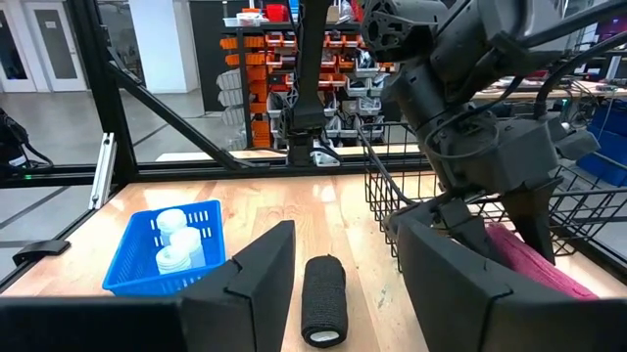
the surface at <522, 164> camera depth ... 0.21 m.
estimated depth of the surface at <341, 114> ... 2.30 m.
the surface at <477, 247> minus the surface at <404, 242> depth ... 0.15 m.
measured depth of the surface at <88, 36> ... 0.55 m.
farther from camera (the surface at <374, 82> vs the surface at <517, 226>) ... The surface at <374, 82>.
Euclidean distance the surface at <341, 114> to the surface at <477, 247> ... 2.12 m.
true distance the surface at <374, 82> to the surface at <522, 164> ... 2.00 m.
